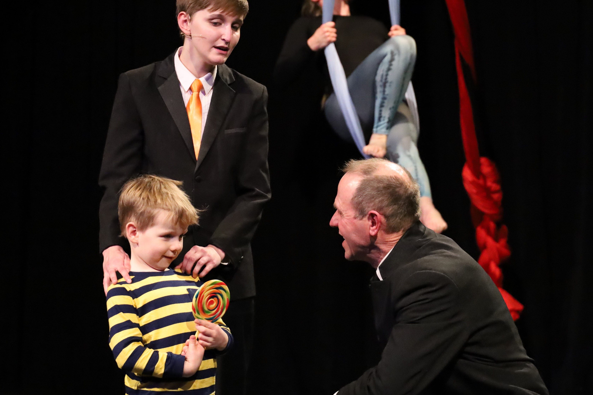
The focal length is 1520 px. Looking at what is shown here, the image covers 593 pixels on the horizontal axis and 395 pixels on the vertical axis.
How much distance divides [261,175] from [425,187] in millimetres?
2275

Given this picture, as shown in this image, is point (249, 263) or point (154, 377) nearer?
point (154, 377)

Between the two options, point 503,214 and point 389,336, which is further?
point 503,214

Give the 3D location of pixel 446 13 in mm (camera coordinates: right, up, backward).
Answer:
(752, 921, -7590)

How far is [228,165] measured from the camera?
4.40 m

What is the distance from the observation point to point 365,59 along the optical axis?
6.80 meters

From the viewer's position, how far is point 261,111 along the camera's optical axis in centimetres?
461

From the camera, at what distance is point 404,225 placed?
412 centimetres

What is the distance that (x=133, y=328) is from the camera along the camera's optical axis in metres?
3.71

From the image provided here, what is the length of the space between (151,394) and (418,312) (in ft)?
2.29

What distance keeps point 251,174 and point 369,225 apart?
56 centimetres

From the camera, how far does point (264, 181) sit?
4574 millimetres

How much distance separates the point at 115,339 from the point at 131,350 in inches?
2.1

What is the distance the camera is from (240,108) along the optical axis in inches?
176

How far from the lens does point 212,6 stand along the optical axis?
14.1ft

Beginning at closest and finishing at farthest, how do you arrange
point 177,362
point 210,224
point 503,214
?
point 177,362
point 210,224
point 503,214

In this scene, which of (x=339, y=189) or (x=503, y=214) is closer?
(x=339, y=189)

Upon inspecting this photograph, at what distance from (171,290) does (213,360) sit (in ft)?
0.77

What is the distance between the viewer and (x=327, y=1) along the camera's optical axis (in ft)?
21.5

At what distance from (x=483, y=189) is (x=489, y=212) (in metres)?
0.12

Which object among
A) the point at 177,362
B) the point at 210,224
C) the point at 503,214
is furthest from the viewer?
the point at 503,214

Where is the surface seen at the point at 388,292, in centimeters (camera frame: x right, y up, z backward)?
(24, -25, -398)

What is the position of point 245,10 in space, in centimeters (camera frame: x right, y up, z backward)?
(-15, 55, -445)
